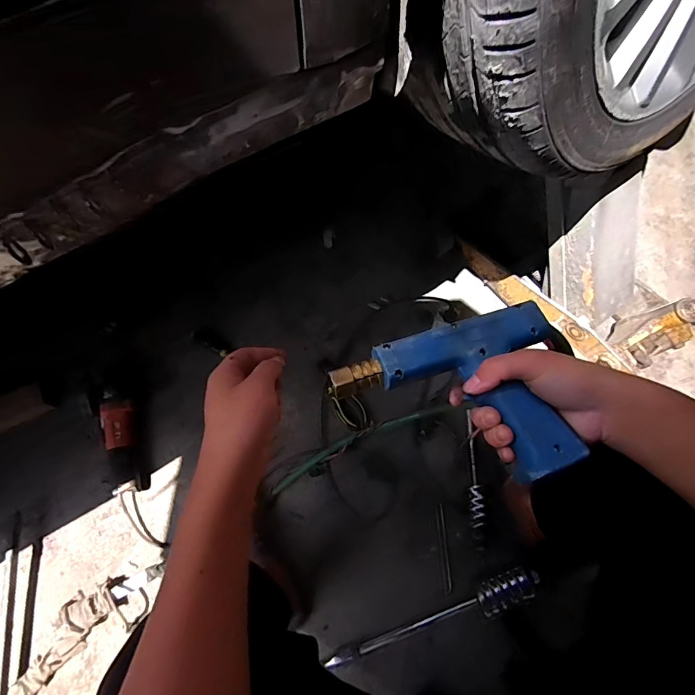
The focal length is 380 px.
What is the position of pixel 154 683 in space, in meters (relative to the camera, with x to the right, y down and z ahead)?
(-0.121, 0.210, 0.238)

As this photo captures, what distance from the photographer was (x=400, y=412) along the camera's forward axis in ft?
2.82

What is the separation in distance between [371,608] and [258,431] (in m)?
0.62

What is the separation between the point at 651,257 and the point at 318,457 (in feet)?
3.42

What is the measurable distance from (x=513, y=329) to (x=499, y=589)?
58.1cm

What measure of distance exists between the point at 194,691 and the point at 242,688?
0.04 m

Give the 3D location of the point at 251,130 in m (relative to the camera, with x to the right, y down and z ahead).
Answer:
(-0.081, -0.184, 0.322)

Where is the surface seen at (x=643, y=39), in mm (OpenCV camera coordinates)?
(312, -324, 401)

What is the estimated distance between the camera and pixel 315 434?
0.86 m

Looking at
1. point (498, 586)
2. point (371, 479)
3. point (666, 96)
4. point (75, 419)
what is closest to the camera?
point (666, 96)

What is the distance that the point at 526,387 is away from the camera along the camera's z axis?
32.6 centimetres

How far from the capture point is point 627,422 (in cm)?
30.0

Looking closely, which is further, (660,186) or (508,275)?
(660,186)

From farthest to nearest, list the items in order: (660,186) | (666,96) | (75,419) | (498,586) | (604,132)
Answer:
1. (660,186)
2. (75,419)
3. (498,586)
4. (666,96)
5. (604,132)

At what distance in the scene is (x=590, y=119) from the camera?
1.362 feet

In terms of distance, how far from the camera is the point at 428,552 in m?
0.78

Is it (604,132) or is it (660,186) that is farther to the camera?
(660,186)

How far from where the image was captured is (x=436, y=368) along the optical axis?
13.87 inches

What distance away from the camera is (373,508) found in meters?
0.81

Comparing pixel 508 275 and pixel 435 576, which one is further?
pixel 508 275

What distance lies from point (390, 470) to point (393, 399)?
0.506 feet

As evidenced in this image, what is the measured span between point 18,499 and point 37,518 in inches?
3.00

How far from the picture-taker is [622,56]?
1.325 ft
